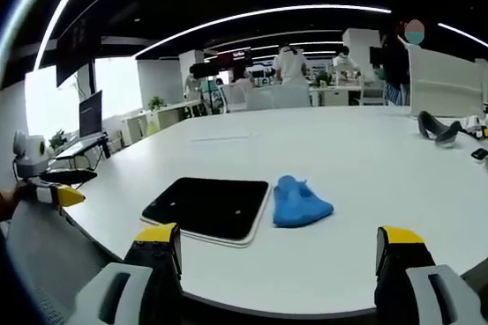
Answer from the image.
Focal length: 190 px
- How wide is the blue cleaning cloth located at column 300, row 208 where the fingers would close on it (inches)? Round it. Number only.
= 3
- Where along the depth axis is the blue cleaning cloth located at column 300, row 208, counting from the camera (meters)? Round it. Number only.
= 0.25
